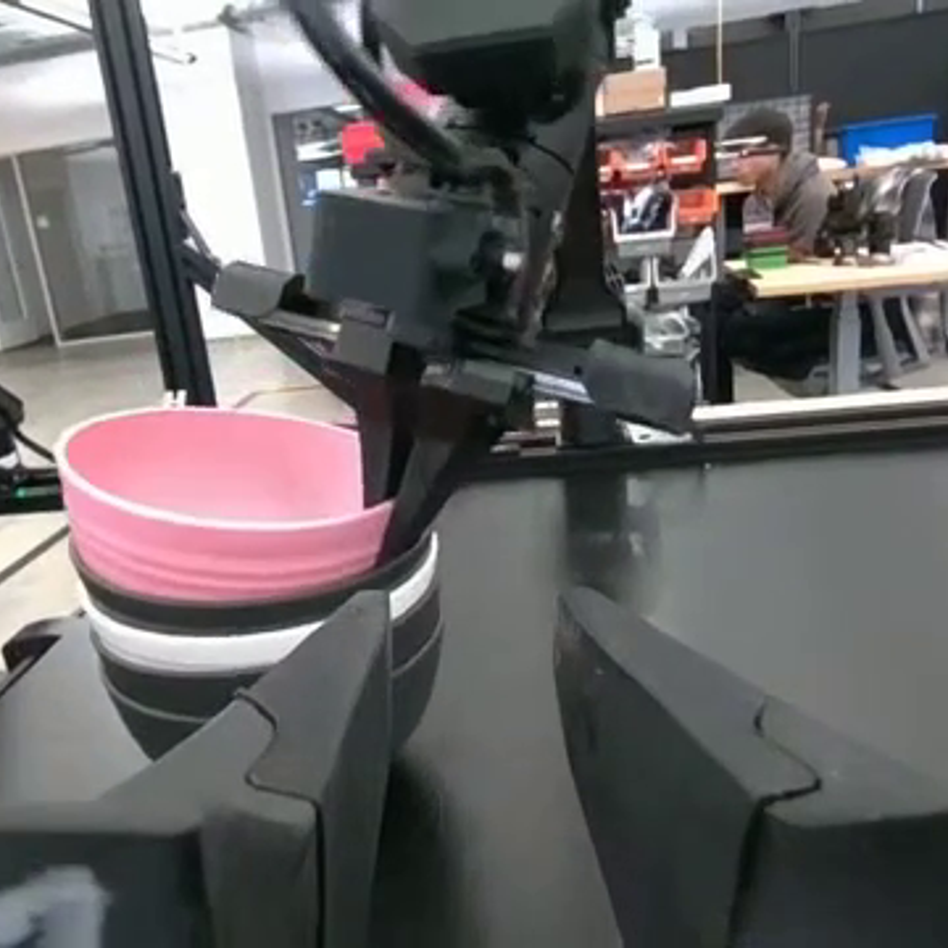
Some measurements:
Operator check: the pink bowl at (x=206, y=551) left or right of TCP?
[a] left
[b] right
a
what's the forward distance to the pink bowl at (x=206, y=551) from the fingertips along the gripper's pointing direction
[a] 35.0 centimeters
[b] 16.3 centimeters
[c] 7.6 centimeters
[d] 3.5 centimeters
b
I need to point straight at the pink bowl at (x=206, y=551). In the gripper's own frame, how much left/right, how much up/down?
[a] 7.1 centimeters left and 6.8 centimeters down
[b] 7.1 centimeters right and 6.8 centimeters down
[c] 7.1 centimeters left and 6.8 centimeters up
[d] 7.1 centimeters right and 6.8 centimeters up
a
